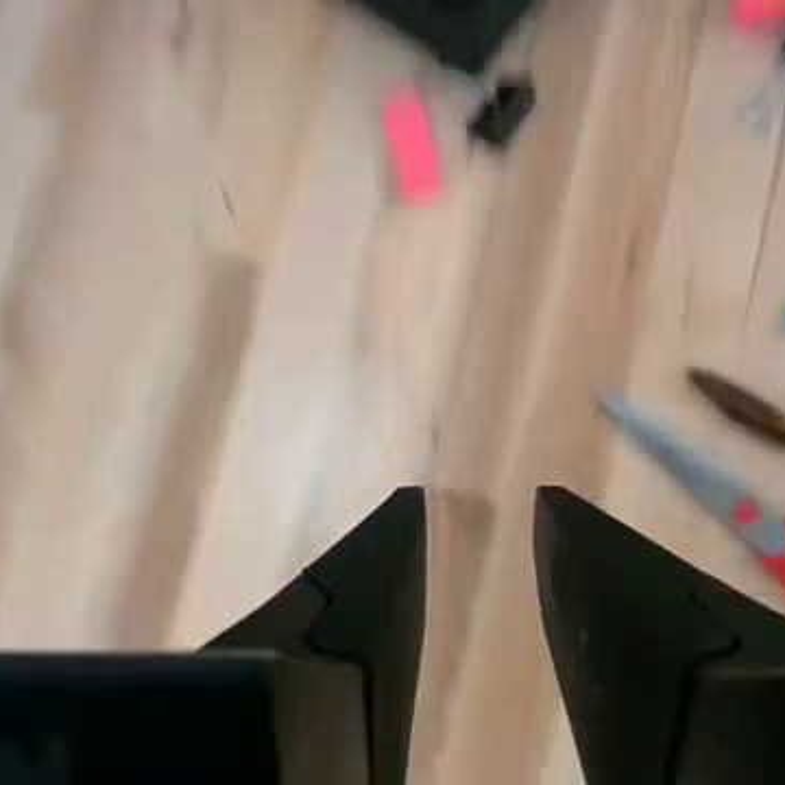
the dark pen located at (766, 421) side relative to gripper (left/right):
right
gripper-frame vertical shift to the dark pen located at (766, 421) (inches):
down by 2
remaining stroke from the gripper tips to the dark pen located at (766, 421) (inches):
7
